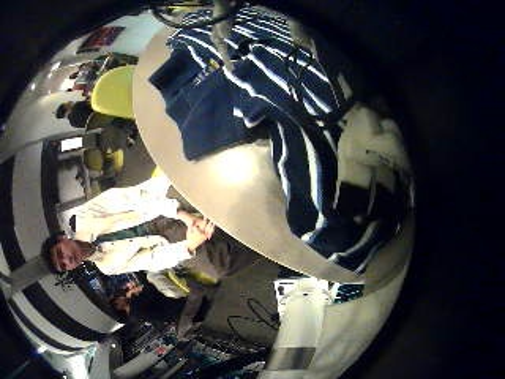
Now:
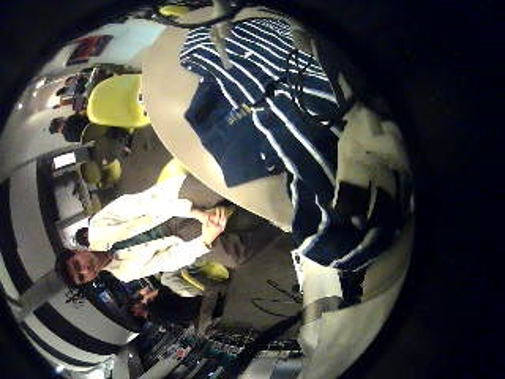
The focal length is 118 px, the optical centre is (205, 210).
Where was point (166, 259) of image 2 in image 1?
[149, 258]
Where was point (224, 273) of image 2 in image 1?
[212, 278]
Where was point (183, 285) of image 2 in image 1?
[169, 284]
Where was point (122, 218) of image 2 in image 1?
[109, 211]
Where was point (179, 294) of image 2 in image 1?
[163, 293]
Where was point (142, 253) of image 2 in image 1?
[126, 248]
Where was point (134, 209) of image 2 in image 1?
[122, 203]
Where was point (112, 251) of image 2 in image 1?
[96, 243]
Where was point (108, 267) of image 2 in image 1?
[91, 258]
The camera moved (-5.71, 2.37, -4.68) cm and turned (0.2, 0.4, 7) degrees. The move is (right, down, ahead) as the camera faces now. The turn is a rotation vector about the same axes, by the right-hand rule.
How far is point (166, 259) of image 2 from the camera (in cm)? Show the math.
Same point in image 1: (149, 258)
Lens distortion: too large to triangulate
Depth ≈ 63.7 cm
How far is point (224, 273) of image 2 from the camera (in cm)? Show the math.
Same point in image 1: (212, 278)
Lens distortion: too large to triangulate
Depth ≈ 143.2 cm
